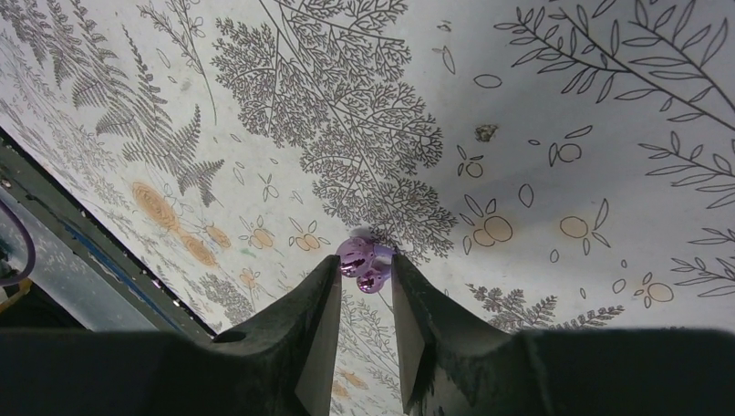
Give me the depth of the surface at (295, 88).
0.143 m

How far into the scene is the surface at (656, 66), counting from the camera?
0.088 m

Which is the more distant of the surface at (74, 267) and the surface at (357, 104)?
the surface at (74, 267)

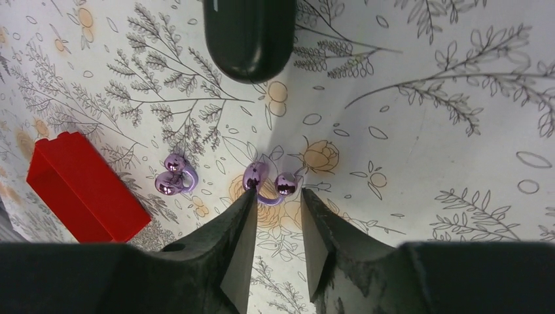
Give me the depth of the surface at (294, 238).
0.175 m

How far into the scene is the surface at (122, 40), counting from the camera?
0.170 m

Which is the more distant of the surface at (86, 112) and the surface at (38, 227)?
the surface at (38, 227)

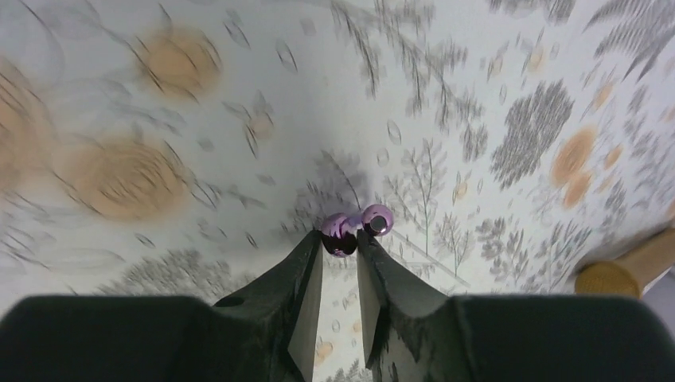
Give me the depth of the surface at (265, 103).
0.112 m

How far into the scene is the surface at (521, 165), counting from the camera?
0.202 m

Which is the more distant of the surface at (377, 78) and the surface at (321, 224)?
the surface at (321, 224)

